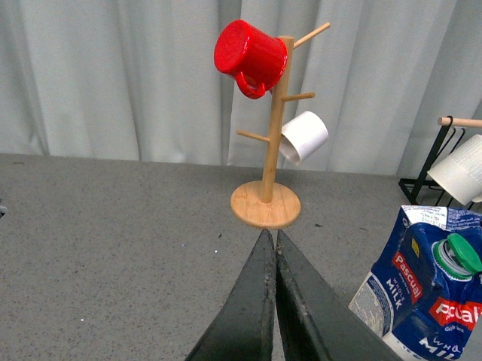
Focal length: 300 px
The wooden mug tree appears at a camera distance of 555 millimetres.
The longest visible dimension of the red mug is 93 millimetres.
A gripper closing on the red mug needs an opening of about 66 millimetres.
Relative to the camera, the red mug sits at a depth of 355 millimetres.
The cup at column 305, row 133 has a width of 63 millimetres.
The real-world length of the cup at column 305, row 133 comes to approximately 91 millimetres.
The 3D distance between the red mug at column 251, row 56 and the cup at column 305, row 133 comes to 168 millimetres.
